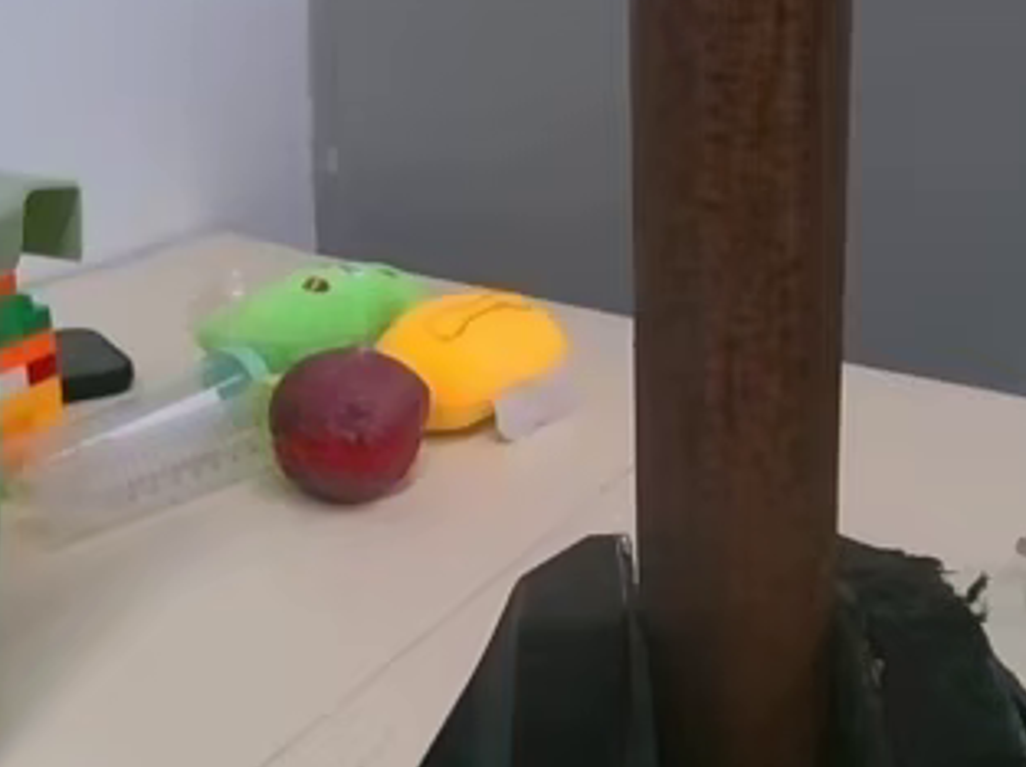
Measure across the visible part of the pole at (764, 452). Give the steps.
Physical size ≈ 1.1 cm
Endpoints: (640, 452), (837, 452)
Size in the image = 837 − 640 = 197 px
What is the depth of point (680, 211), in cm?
7.0
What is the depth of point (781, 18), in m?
0.067
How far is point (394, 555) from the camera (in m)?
0.433
